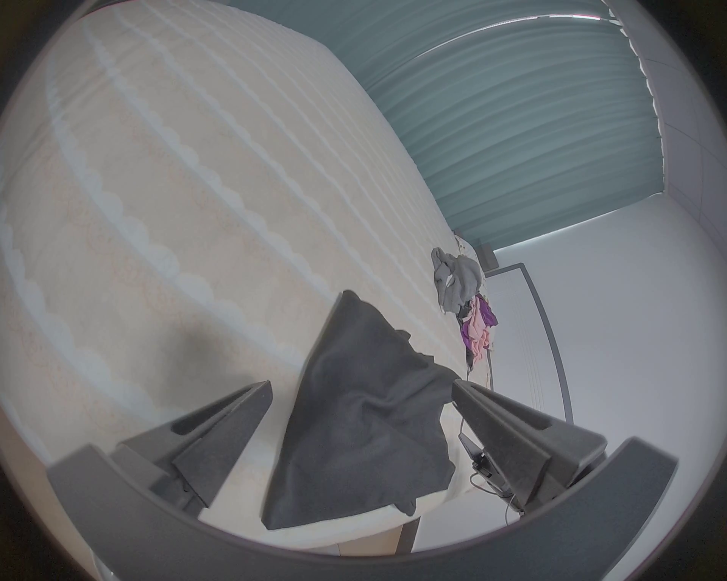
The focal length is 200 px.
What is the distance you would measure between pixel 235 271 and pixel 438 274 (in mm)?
512

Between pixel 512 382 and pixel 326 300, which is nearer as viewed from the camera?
pixel 326 300

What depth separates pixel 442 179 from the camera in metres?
1.35

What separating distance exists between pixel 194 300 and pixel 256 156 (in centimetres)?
16.0

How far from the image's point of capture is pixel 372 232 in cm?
31.3

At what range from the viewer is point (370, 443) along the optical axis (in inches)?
6.39

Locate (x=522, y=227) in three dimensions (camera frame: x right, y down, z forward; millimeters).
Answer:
(1420, -565, 1397)

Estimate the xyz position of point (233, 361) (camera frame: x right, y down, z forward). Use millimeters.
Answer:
(-86, 47, 112)

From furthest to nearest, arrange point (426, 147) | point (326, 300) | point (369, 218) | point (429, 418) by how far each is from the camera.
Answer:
point (426, 147) > point (369, 218) > point (429, 418) > point (326, 300)

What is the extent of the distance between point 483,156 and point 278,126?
1.55 m

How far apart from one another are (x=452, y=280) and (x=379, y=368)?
426mm

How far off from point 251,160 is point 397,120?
1.49m

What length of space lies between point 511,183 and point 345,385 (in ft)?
5.91

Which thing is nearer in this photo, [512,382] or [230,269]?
[230,269]

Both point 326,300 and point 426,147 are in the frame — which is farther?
point 426,147

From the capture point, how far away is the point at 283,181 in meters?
0.19

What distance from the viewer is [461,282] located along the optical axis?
0.53 meters

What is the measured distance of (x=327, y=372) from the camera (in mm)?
155

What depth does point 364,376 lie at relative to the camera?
0.601 ft

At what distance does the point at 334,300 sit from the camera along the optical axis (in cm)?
20.7

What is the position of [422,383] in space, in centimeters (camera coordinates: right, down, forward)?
(8.6, 13.4, 26.2)

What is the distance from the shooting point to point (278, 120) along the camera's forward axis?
20.0 centimetres

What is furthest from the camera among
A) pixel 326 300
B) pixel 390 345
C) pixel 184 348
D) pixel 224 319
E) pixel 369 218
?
pixel 369 218
